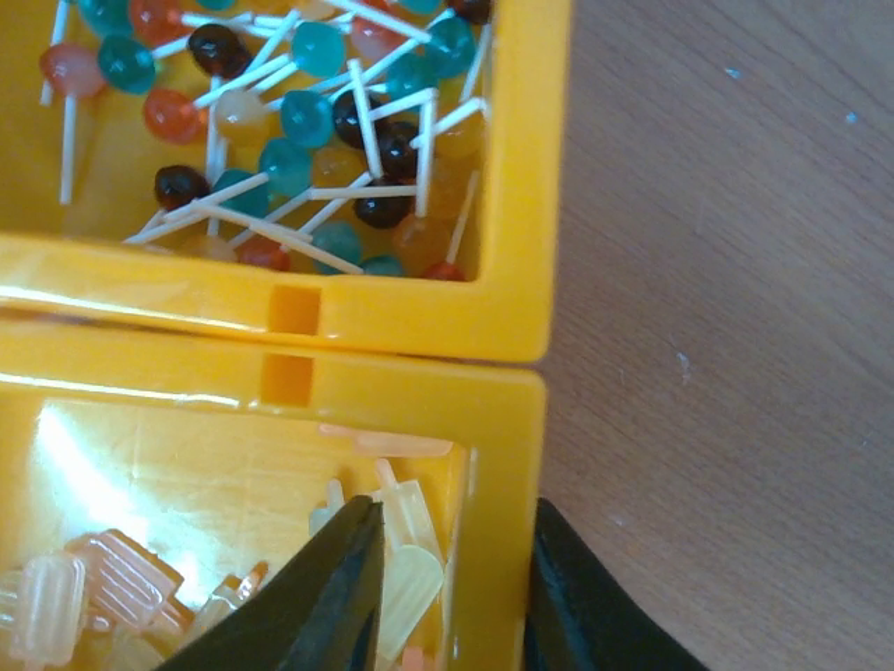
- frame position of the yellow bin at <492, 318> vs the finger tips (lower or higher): higher
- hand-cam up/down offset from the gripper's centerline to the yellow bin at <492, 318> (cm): 4.2 up
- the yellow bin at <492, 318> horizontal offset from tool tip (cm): 0.5 right
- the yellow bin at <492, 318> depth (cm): 7.3
